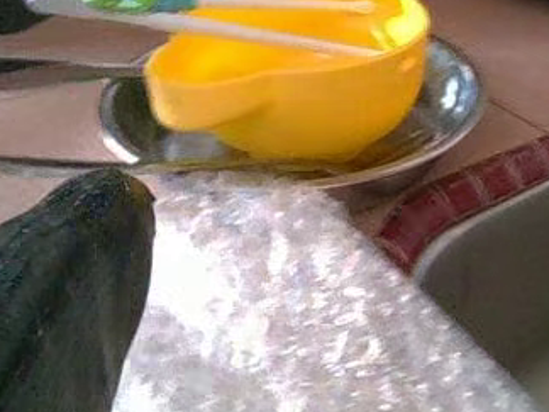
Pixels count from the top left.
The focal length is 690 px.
- depth of the shallow steel dish at pixel (434,102): 289 mm
- range to pixel (175,343): 181 mm
- pixel (195,256) depth from viewpoint: 204 mm
- which farther pixel (72,90) or pixel (327,392): pixel (72,90)
- estimated depth of pixel (280,250): 198 mm
- pixel (124,253) depth value: 90 mm
- distance from camera to pixel (473,250): 282 mm
